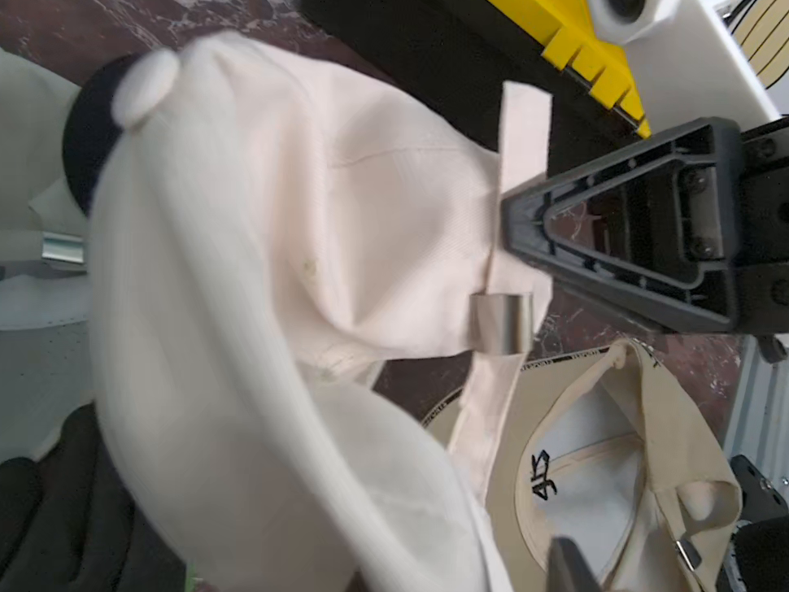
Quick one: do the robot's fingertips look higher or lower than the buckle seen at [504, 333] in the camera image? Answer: Lower.
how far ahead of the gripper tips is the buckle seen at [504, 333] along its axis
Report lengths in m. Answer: Approximately 0.064 m.
